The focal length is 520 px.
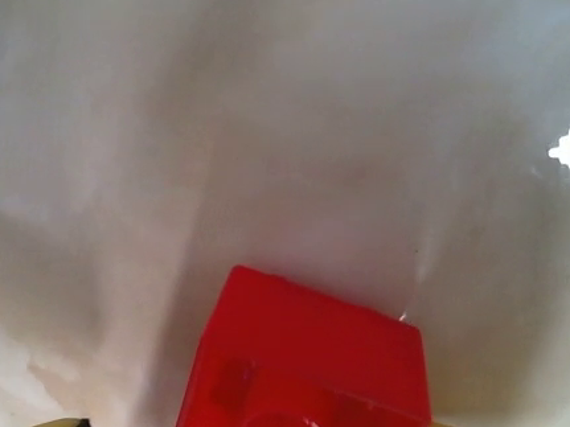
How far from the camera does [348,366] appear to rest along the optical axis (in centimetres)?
7.1

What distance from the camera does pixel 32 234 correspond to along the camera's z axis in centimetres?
9.3

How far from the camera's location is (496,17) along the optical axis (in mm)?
68

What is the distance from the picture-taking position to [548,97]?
71 mm

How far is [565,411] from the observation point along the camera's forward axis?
0.09 metres

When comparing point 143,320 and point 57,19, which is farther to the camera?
point 143,320

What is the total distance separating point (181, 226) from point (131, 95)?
2.3cm

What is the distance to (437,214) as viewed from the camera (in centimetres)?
8.0

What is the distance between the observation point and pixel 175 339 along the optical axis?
0.322 feet

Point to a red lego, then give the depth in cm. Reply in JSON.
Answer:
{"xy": [304, 414], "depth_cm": 7.0}

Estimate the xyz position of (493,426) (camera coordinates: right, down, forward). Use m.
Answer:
(0.038, 0.039, 0.096)

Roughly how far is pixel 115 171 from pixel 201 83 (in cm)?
2.1

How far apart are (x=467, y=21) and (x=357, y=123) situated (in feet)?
0.06

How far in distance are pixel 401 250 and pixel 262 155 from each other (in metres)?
0.03

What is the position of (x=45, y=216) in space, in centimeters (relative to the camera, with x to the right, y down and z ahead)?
(-4.3, 0.0, 9.1)

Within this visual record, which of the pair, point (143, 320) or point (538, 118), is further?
point (143, 320)

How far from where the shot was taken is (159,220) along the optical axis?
87 millimetres
